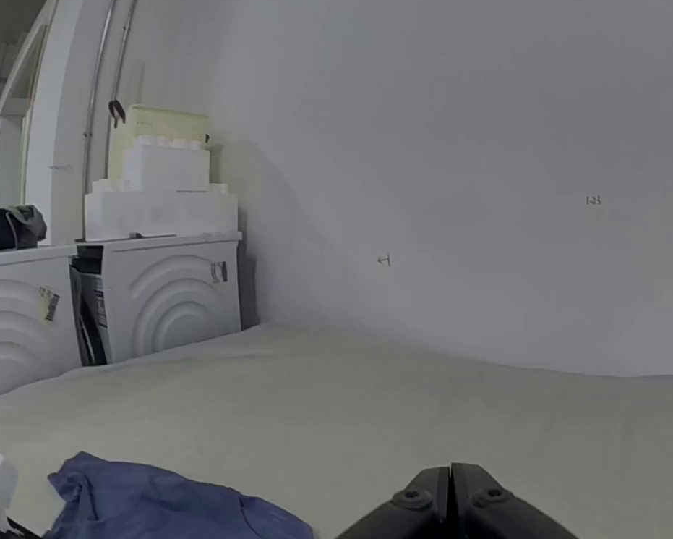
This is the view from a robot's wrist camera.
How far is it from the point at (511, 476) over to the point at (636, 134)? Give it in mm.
Around 909 mm, point to point.
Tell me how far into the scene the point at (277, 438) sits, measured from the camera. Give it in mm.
Depth: 694 mm.
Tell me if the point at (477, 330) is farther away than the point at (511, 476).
Yes
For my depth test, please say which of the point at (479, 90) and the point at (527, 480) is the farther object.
It would be the point at (479, 90).
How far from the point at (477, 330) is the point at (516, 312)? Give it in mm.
About 136 mm.
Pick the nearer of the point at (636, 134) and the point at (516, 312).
It's the point at (636, 134).
